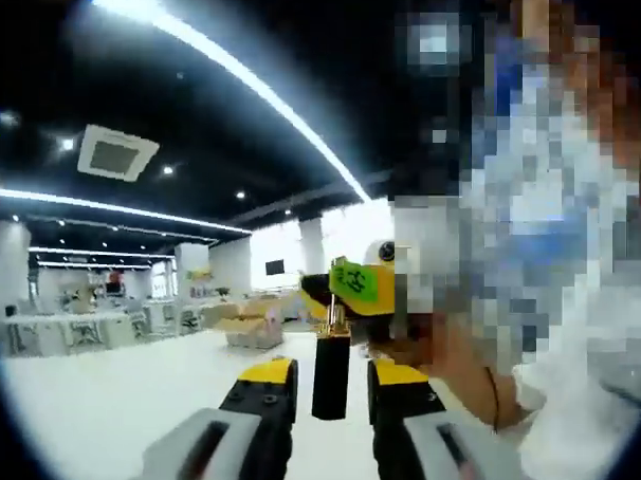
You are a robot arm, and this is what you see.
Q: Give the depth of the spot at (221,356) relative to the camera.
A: 72.3 cm
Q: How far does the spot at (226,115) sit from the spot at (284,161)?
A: 152.6 cm
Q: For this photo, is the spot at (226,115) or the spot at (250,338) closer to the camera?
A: the spot at (250,338)
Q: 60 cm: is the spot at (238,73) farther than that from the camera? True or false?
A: true
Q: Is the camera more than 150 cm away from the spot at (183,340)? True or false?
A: false
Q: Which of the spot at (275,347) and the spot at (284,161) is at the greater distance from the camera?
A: the spot at (284,161)
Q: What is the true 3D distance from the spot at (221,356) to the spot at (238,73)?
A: 198.0 cm
